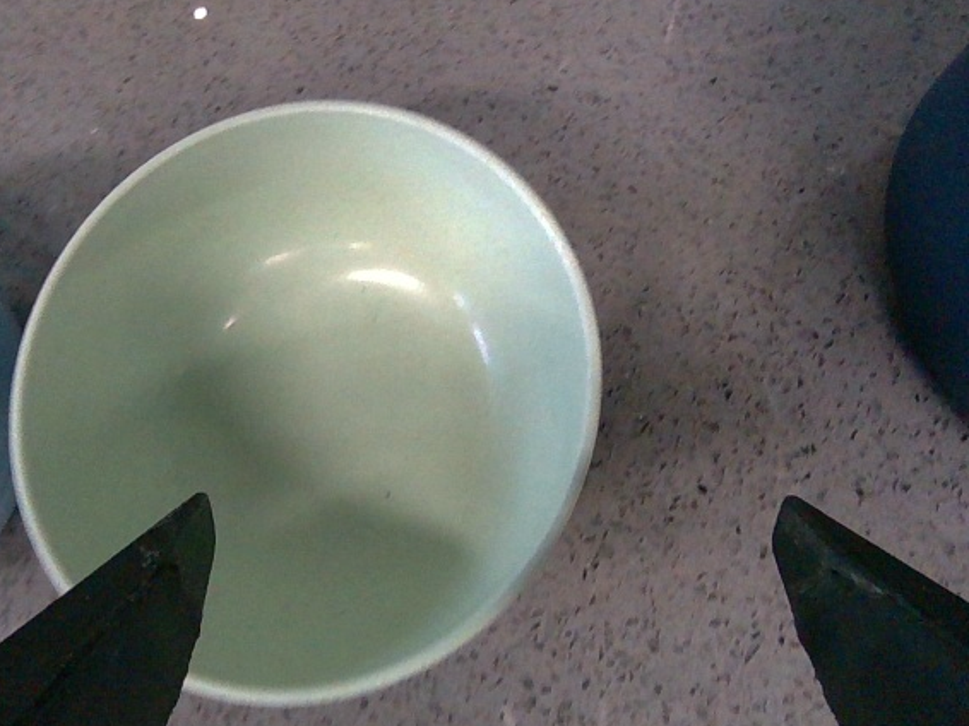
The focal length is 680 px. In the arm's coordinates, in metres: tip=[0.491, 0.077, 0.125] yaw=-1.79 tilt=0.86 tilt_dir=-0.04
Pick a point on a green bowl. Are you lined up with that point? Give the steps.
Green bowl: at (309, 394)
Going straight down, the gripper lands at: (514, 544)
Error right in the picture: about -0.058 m
Error up in the picture: about 0.042 m
Picture right, in the arm's axes = (cos(yaw), sin(yaw)) = (cos(-1.79), sin(-1.79)) = (-0.217, -0.976)
Picture up, in the arm's axes = (-sin(yaw), cos(yaw)) = (0.976, -0.217)
Move = error right * picture right + error up * picture up = -0.058 * (-0.217, -0.976) + 0.042 * (0.976, -0.217) = (0.054, 0.047) m
New position = tip + move = (0.491, 0.077) + (0.054, 0.047) = (0.545, 0.124) m
Distance to move = sqrt(0.054^2 + 0.047^2) = 0.072 m
Lined up (within 0.02 m)? 0.072 >= 0.02, so no
